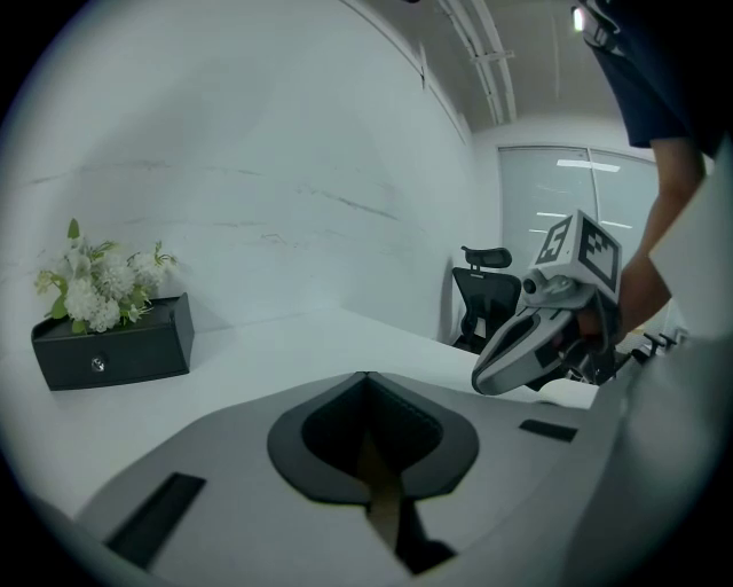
I'm trying to figure out if the spot at (408, 295) or the spot at (477, 232) is closer to the camera. Which? spot at (408, 295)
Quick one: depth of the spot at (471, 240)? Report lengths in centimetres. Roughly is fine. Number only. 159
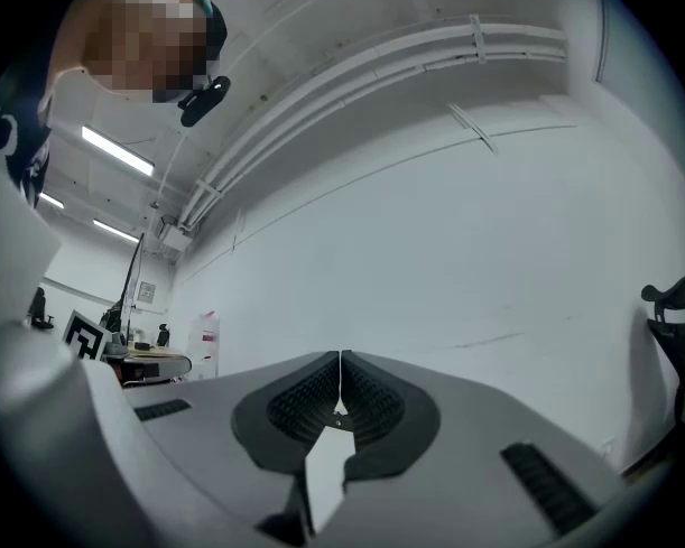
I'm trying to figure out if the spot at (256, 323) or the spot at (450, 342) is closer to the camera. Which? spot at (450, 342)
Quick one: depth of the spot at (294, 270)? Report lengths in centimetres. Roughly is fine. Number only. 113
